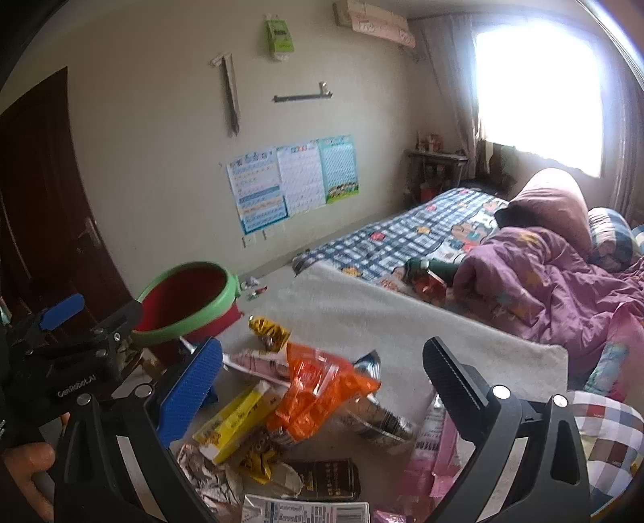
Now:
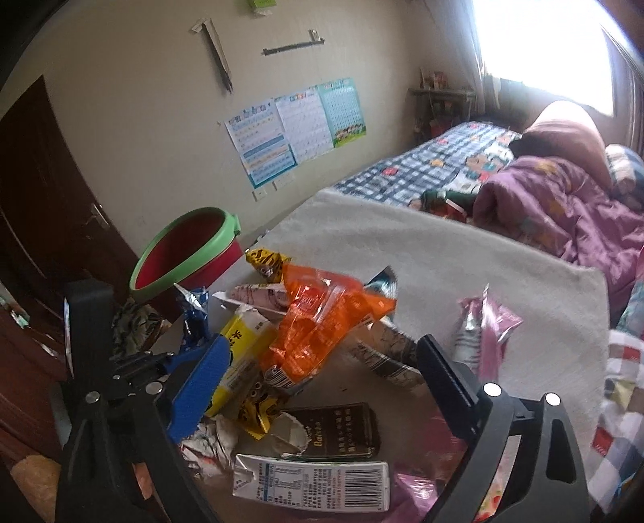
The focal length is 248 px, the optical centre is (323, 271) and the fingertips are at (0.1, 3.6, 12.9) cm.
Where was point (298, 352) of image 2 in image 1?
[301, 418]
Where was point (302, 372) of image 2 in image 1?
[303, 434]
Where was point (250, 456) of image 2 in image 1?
[257, 497]
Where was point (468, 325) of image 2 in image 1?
[436, 403]
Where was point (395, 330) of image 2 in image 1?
[378, 405]
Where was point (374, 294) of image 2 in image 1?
[363, 375]
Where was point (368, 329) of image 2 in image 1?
[356, 402]
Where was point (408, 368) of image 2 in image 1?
[386, 434]
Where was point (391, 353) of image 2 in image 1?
[373, 421]
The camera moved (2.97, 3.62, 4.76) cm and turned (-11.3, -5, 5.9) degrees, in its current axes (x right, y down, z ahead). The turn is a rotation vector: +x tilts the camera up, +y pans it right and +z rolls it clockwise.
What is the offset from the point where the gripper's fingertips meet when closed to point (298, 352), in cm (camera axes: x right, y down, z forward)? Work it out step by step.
Same point in image 1: (301, 418)
Lens distortion: significant, but it mostly cancels in the depth
Corrected for the turn = (301, 418) rotated by (11.3, 5, -5.9) degrees = (335, 358)
Shift in x = 335 − 298 = 37 px
Pixels from centre = 335 − 323 = 12 px
Depth = (focal length × move right − pixels from centre × move ahead) ÷ shift = (248 × 2.97 − 12 × 4.76) ÷ 37 = (736.56 − 57.12) ÷ 37 = 679.44 ÷ 37 = 18.4 cm
Right of the camera ≈ -1.9 cm
Down from the camera ≈ 6.3 cm
Offset = (right, down, depth) − fingertips = (-1.9, 6.3, 18.4) − (0.1, 3.6, 12.9) = (-2.0, 2.7, 5.5) cm
Between the fingers? no
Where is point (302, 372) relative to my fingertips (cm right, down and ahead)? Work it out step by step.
Same point in image 1: (303, 434)
Lens distortion: significant, but it mostly cancels in the depth
Corrected for the turn = (303, 434) rotated by (11.3, 5, -5.9) degrees = (338, 371)
Shift in x = 338 − 302 = 36 px
Pixels from centre = 338 − 323 = 15 px
Depth = (focal length × move right − pixels from centre × move ahead) ÷ shift = (248 × 2.97 − 15 × 4.76) ÷ 36 = (736.56 − 71.4) ÷ 36 = 665.16 ÷ 36 = 18.5 cm
Right of the camera ≈ -1.6 cm
Down from the camera ≈ 8.0 cm
Offset = (right, down, depth) − fingertips = (-1.6, 8.0, 18.5) − (0.1, 3.6, 12.9) = (-1.7, 4.4, 5.6) cm
Between the fingers? no
